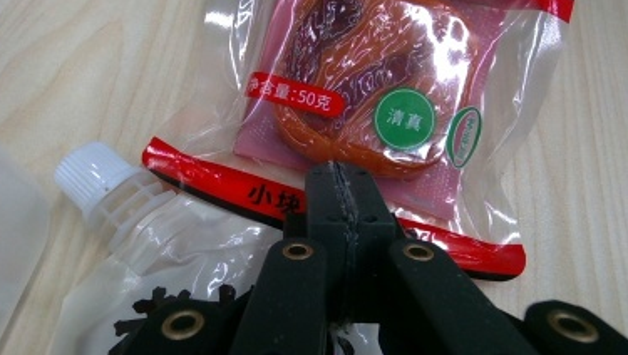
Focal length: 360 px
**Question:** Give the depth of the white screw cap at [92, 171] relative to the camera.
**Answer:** I'd say 9.5 cm.

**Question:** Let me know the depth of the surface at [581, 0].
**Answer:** 16.6 cm from the camera.

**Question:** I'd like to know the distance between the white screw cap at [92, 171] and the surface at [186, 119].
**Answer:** Around 3.7 cm.

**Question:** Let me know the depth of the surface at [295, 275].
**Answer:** The depth is 6.2 cm.

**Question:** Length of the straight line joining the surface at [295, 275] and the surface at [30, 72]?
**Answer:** I'd say 12.8 cm.

